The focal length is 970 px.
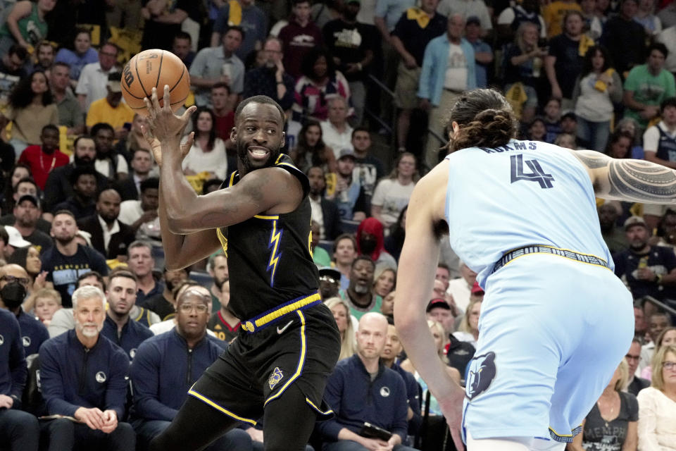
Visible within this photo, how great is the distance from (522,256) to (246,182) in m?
1.51

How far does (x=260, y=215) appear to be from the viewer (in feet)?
14.9

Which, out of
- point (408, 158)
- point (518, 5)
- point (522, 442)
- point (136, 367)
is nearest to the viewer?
point (522, 442)

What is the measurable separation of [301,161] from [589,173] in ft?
29.7

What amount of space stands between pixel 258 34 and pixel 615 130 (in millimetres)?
5701

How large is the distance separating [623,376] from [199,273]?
15.2 ft

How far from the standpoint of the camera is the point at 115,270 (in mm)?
8664

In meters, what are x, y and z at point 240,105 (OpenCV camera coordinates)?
(-0.48, -0.58, 4.72)

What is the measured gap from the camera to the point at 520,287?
3270 mm

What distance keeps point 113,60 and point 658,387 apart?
8148 millimetres

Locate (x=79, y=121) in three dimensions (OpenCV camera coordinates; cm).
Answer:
(-343, -138, 1286)

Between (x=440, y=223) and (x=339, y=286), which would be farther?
(x=339, y=286)

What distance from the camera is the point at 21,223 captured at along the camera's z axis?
1013cm

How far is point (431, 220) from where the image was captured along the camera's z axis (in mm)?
3543

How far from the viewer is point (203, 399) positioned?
452 cm

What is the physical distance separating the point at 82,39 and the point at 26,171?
293 cm

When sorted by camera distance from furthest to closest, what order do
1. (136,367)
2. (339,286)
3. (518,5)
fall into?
(518,5)
(339,286)
(136,367)

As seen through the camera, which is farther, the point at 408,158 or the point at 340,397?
the point at 408,158

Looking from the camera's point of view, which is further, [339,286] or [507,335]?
[339,286]

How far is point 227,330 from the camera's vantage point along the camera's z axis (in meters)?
9.03

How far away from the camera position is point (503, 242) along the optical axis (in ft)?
11.1

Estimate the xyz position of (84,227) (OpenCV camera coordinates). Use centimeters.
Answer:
(-282, 2, 1080)

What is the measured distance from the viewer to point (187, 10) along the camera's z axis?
14.4 m
